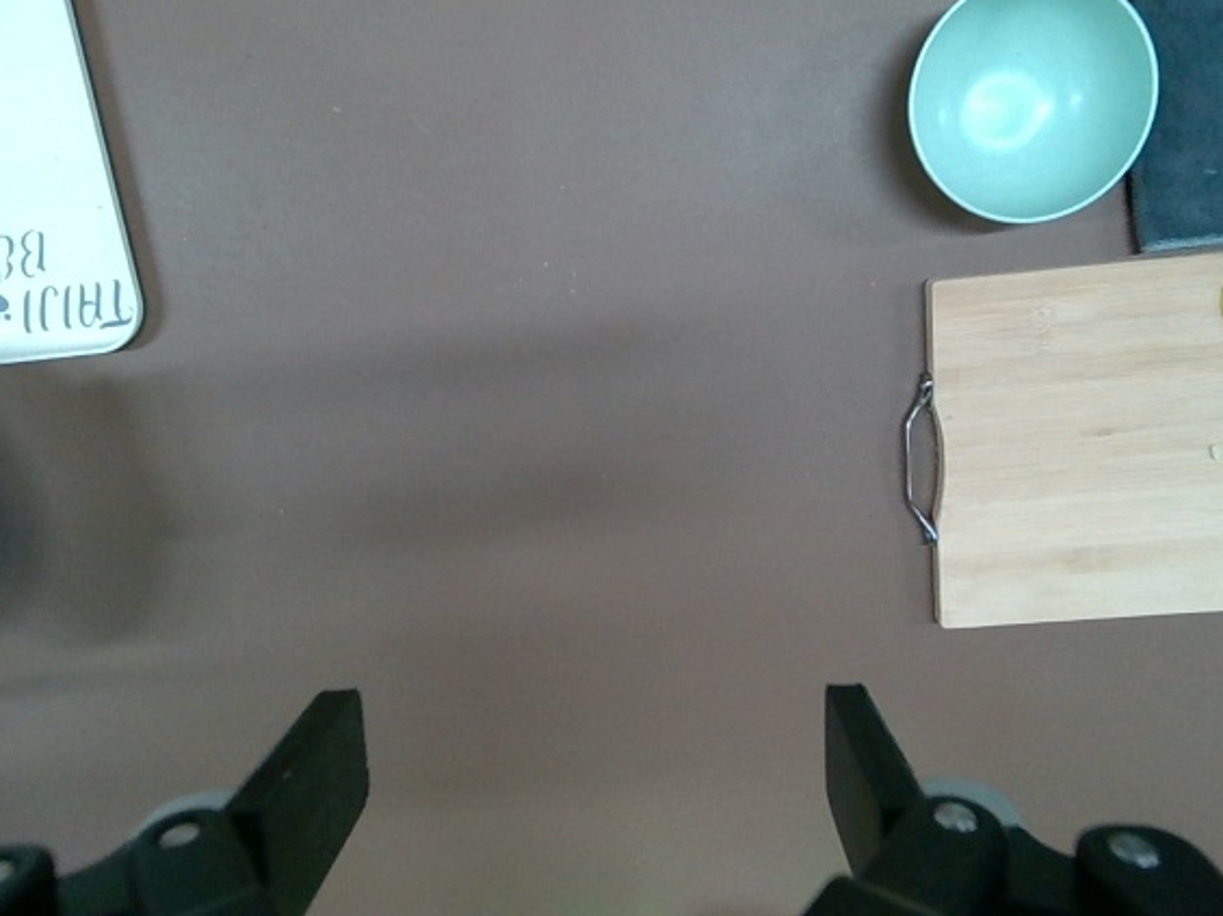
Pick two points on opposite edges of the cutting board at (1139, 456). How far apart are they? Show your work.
Actual size ≈ 23.5 cm
Endpoints: (1128, 261), (1148, 613)
Size in the image = √((1148 − 1128)² + (613 − 261)²) = 353 px
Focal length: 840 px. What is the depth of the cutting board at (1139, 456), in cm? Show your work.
Depth = focal length × actual size ÷ size in the image = 840 × 23.5 ÷ 353 = 55.9 cm
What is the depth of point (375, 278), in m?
0.551
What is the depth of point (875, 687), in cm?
58.8
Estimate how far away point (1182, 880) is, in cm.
9.2
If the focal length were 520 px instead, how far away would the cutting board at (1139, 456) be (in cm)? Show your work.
Depth = focal length × actual size ÷ size in the image = 520 × 23.5 ÷ 353 = 34.6 cm
